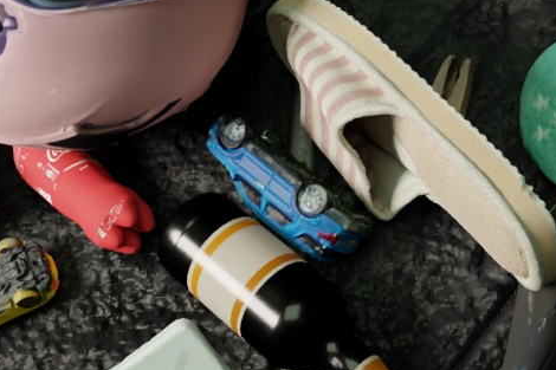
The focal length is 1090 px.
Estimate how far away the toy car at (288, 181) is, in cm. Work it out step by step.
Edges: (207, 136), (355, 249)
Physical span ≈ 11.4 cm
Apparent span = sqrt((355 - 207)^2 + (249 - 136)^2) = 186 px
Distance from the camera = focal length * physical span / apparent span = 1090 * 11.4 / 186 = 66.8 cm
